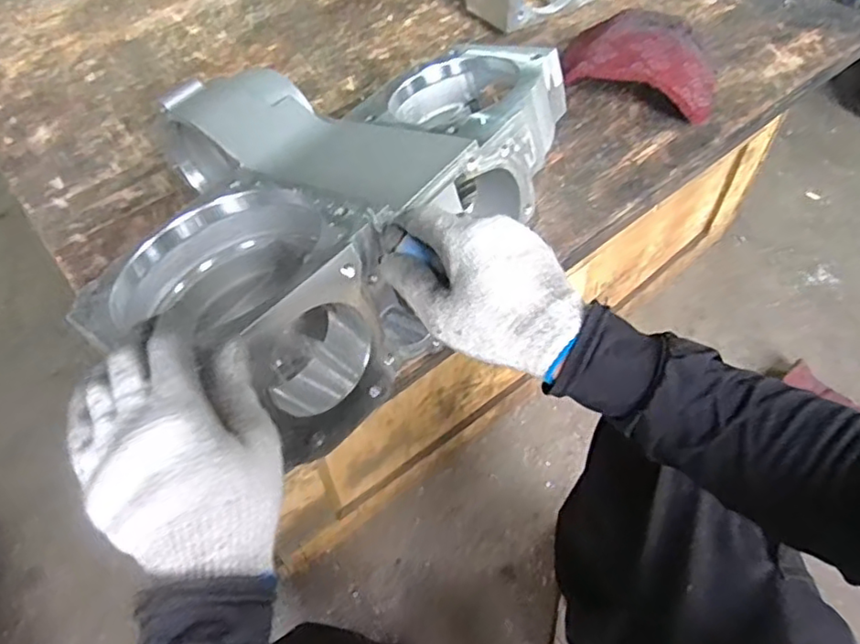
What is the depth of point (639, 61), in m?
0.76
